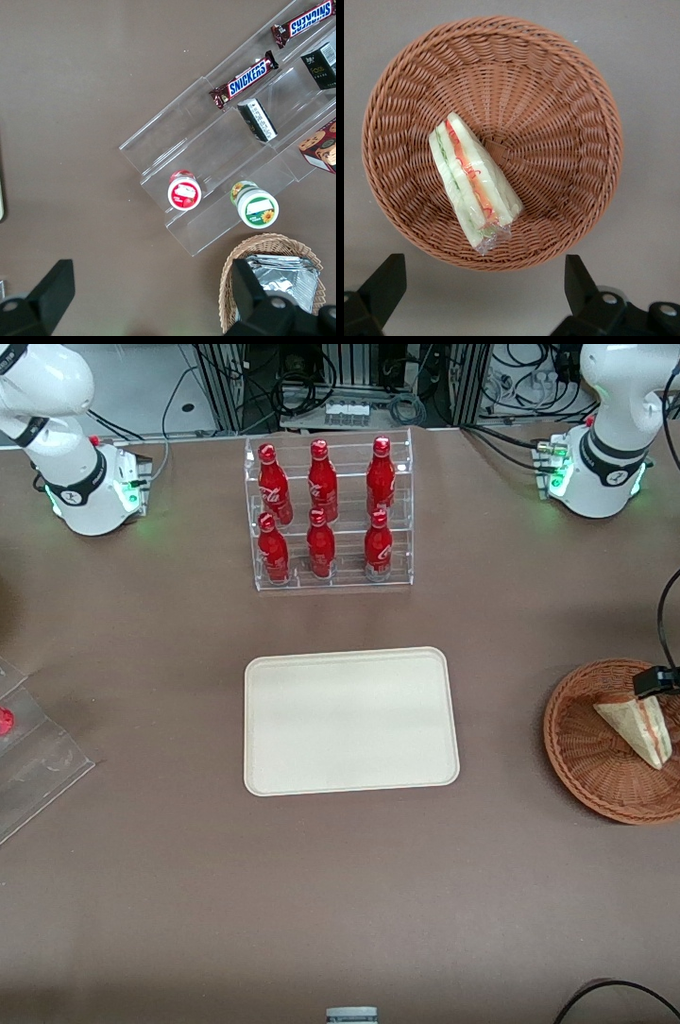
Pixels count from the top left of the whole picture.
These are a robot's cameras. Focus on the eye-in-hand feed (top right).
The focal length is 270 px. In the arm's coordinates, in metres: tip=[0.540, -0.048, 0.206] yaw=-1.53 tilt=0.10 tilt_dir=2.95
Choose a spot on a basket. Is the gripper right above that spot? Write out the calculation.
Basket: at (575, 133)
Where the gripper would land: (496, 201)
Gap right in the picture ≈ 0.094 m
Gap up in the picture ≈ 0.050 m
Picture right, in the arm's axes = (cos(yaw), sin(yaw)) = (cos(-1.53), sin(-1.53)) = (0.041, -0.999)
Picture up, in the arm's axes = (-sin(yaw), cos(yaw)) = (0.999, 0.041)
Move = gap right × picture right + gap up × picture up = 0.094 × (0.041, -0.999) + 0.050 × (0.999, 0.041) = (0.054, -0.092) m
Goal = tip + move = (0.540, -0.048) + (0.054, -0.092) = (0.594, -0.140) m
Length of the move = √(0.054² + (-0.092)²) = 0.107 m
Lined up (within 0.02 m)? 0.107 ≥ 0.02, so no
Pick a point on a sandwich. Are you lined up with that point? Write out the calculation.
Sandwich: at (470, 178)
Where the gripper would land: (496, 201)
Gap right in the picture ≈ -0.026 m
Gap up in the picture ≈ 0.015 m
Picture right, in the arm's axes = (cos(yaw), sin(yaw)) = (cos(-1.53), sin(-1.53)) = (0.041, -0.999)
Picture up, in the arm's axes = (-sin(yaw), cos(yaw)) = (0.999, 0.041)
Move = gap right × picture right + gap up × picture up = -0.026 × (0.041, -0.999) + 0.015 × (0.999, 0.041) = (0.014, 0.027) m
Goal = tip + move = (0.540, -0.048) + (0.014, 0.027) = (0.554, -0.021) m
Length of the move = √(0.014² + 0.027²) = 0.030 m
Lined up (within 0.02 m)? 0.030 ≥ 0.02, so no
